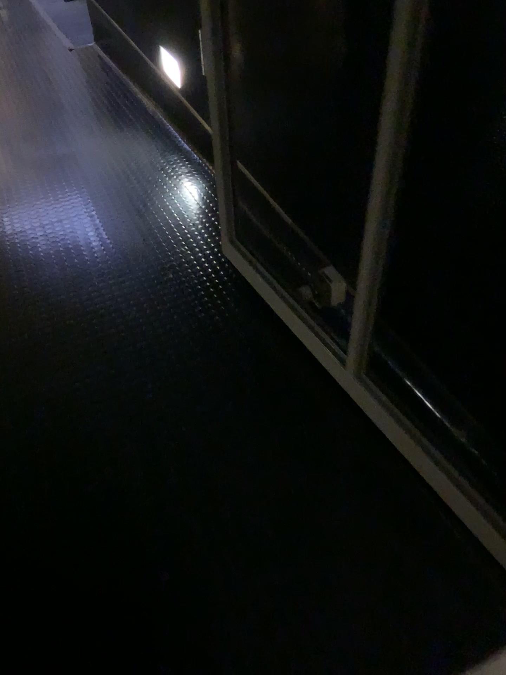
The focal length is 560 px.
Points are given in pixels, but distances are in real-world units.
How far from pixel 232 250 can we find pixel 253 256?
0.27ft

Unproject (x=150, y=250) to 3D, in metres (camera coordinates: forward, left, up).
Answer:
(2.07, 0.38, 0.30)

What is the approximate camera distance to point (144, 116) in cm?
304

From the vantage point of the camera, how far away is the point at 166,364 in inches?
63.8

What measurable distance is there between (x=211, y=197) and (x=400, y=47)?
1.48 m

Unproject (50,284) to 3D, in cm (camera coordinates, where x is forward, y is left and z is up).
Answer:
(195, 70, 16)

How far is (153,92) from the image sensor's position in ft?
9.80

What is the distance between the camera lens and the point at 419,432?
1.27 m

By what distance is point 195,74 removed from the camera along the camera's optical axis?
2664 mm

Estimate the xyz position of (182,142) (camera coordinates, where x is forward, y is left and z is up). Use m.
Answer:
(2.73, 0.34, 0.92)

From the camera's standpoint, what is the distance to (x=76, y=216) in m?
2.30

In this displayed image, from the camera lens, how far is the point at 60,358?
5.45 ft

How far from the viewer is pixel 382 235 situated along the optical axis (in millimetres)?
1081

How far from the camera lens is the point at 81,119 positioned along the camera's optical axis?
3.10 metres
